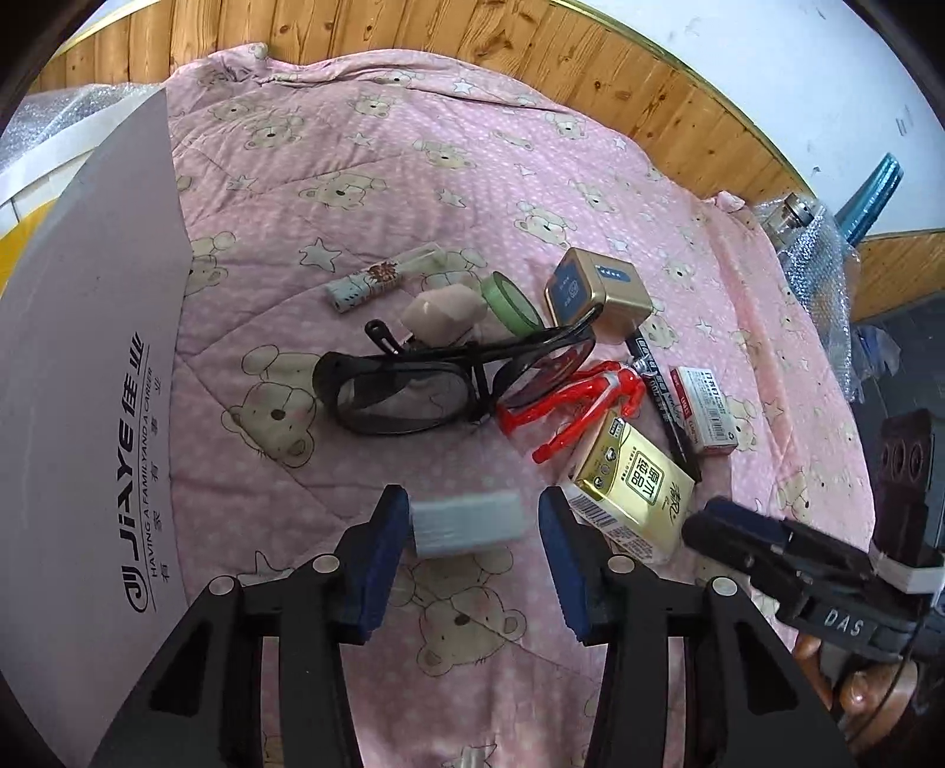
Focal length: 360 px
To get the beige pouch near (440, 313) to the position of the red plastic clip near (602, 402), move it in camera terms 3 in to the right, 2 in down and 1 in forward.
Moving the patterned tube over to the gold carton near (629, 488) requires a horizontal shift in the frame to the right.
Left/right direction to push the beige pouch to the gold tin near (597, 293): right.
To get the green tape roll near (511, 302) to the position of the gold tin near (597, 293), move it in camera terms 2 in to the right, 0 in up and 0 in forward.
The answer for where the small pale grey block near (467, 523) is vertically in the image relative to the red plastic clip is down.
